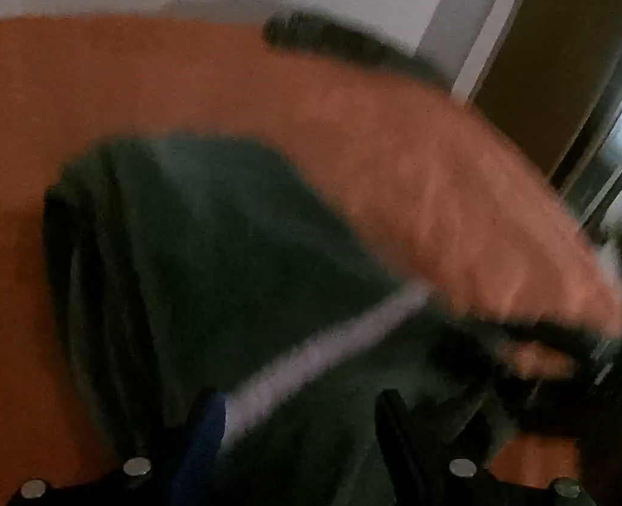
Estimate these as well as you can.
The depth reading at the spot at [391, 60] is 102.2 cm.
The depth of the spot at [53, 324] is 25.2 cm.
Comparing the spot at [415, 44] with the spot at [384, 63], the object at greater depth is the spot at [415, 44].
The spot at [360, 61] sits 98.9 cm from the camera.
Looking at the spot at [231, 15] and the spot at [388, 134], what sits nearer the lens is the spot at [388, 134].
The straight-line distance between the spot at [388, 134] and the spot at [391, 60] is 51.9 cm.
